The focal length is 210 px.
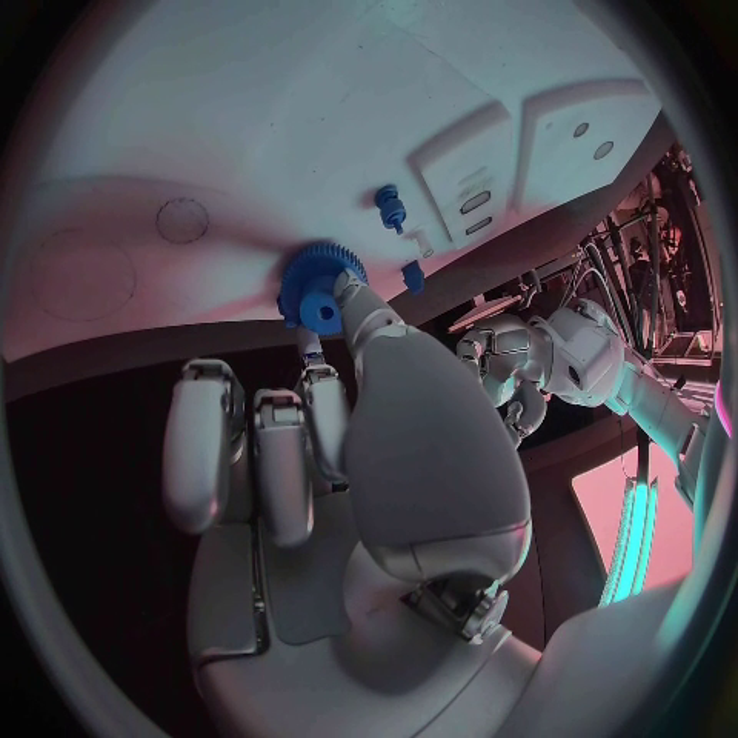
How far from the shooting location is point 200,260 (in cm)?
8.1

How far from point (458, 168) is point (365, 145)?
52 millimetres

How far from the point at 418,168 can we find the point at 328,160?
44 millimetres

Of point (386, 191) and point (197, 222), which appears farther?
point (386, 191)

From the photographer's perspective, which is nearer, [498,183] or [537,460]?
[498,183]

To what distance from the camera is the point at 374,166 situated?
0.261ft

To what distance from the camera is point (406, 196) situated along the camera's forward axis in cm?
10.5

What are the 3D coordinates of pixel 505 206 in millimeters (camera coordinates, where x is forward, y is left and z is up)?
(127, -117, 107)

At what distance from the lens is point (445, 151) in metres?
0.072

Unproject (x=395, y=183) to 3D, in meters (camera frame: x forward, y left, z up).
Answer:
(0.094, -0.017, 0.080)

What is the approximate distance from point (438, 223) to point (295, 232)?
11.1cm

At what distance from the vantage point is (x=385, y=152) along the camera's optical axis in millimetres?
74

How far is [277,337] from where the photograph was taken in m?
0.252

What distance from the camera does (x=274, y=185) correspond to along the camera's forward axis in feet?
0.223

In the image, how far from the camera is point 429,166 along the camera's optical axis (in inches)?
3.09

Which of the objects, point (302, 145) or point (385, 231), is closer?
point (302, 145)

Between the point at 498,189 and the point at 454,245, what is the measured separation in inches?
3.05

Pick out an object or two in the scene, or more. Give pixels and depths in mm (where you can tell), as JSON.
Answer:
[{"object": "board", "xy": [231, 125]}, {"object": "blue block", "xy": [412, 272], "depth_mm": 195}, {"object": "gear", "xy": [319, 288]}, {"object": "small blue peg", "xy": [391, 205], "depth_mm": 96}]
